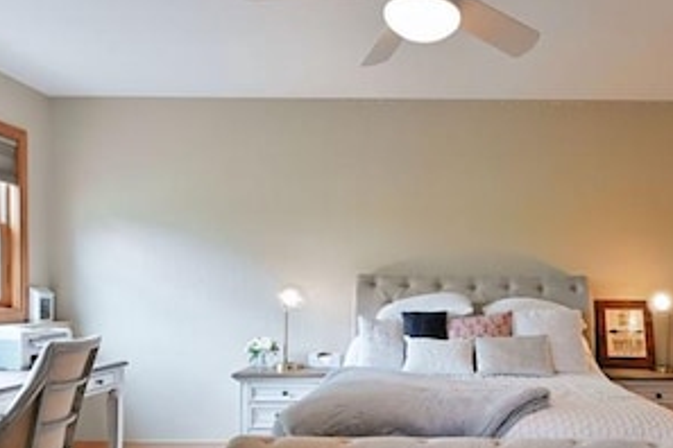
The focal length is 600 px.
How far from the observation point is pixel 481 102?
4529mm

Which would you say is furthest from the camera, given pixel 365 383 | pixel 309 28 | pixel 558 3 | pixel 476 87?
pixel 476 87

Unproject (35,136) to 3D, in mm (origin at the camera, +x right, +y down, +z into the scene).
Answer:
(-2089, -580, 4922)

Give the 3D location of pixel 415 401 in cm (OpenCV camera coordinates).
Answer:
(28, 63, 204)

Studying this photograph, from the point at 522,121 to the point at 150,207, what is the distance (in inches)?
112

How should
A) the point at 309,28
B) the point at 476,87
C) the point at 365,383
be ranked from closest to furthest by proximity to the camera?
1. the point at 365,383
2. the point at 309,28
3. the point at 476,87

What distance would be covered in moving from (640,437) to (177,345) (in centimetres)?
360

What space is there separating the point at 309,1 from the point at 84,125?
2.55m

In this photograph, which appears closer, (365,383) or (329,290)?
(365,383)

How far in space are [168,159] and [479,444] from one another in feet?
12.3

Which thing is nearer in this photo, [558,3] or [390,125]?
[558,3]

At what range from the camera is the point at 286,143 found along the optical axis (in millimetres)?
4765

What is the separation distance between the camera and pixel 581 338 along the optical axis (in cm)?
367

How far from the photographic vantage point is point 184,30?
366 centimetres

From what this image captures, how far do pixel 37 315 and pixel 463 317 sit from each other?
2989 mm

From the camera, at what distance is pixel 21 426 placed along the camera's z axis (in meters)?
3.02

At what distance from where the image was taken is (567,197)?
4.35m

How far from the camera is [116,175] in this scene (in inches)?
195

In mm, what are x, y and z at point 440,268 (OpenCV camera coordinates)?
(801, 340, 4435)

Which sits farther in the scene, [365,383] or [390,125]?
[390,125]

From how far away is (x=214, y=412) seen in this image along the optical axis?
4615 millimetres

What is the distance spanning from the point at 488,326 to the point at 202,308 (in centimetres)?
219

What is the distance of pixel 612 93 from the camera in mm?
4199
